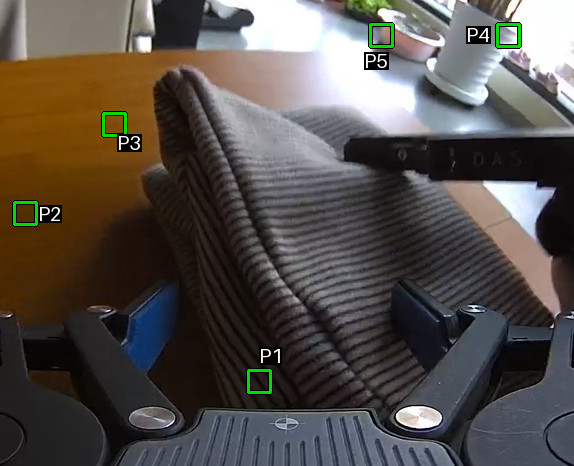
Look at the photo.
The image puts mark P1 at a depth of 0.130 metres.
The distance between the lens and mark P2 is 0.217 metres.
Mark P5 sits 2.067 metres from the camera.
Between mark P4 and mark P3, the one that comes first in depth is mark P3.
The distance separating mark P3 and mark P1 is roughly 0.223 metres.
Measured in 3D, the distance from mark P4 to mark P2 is 1.851 metres.
